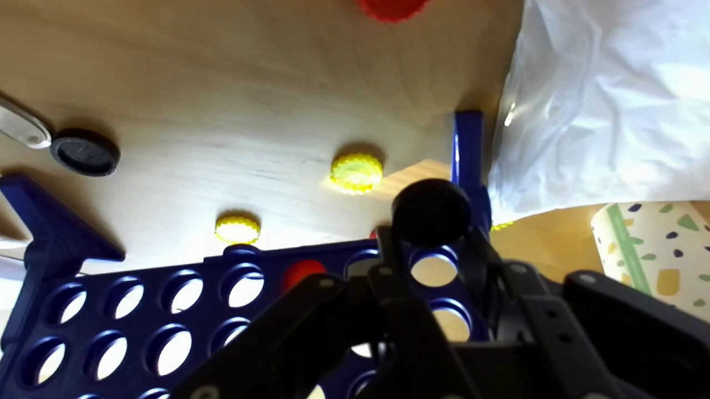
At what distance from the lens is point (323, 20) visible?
0.558 ft

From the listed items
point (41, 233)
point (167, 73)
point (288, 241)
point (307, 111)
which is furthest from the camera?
point (288, 241)

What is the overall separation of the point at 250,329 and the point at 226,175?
0.544 feet

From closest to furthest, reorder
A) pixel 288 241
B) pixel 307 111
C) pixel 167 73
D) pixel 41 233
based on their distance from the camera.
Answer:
pixel 167 73 → pixel 307 111 → pixel 41 233 → pixel 288 241

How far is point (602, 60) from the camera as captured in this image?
180 mm

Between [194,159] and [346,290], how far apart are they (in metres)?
0.154

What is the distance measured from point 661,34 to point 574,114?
4.5 centimetres

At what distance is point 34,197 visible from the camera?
244 millimetres

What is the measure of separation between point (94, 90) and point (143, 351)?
0.132 meters

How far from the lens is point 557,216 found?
0.974 ft

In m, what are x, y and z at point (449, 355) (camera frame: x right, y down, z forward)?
(0.019, 0.032, 0.083)

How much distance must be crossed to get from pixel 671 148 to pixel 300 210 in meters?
0.225

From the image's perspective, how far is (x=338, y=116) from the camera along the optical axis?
214 millimetres

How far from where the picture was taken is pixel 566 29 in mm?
168

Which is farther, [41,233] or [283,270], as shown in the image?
[41,233]

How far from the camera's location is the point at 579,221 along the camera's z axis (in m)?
0.303

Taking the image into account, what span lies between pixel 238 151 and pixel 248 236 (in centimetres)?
8.4

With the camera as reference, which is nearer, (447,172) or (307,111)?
(307,111)

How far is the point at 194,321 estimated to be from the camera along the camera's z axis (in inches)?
8.39

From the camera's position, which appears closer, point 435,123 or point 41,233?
point 435,123

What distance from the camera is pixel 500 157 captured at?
0.755 feet

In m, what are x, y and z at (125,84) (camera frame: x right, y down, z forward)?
(-0.110, -0.056, 0.192)

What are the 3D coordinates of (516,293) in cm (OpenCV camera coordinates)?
(4.3, 2.5, 11.1)
